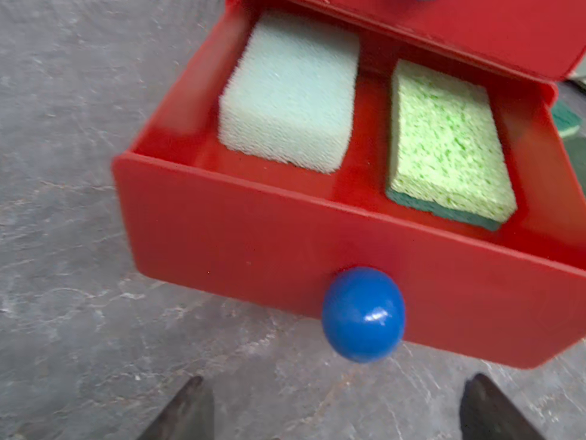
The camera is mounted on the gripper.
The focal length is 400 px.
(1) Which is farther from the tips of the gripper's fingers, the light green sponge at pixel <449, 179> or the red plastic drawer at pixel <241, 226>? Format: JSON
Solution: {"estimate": "light green sponge"}
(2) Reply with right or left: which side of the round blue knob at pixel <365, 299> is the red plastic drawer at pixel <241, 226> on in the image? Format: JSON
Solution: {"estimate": "left"}
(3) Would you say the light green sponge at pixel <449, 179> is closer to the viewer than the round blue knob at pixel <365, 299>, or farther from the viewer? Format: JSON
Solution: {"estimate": "farther"}
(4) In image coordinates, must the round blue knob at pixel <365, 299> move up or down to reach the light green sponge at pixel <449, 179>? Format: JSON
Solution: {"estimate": "up"}
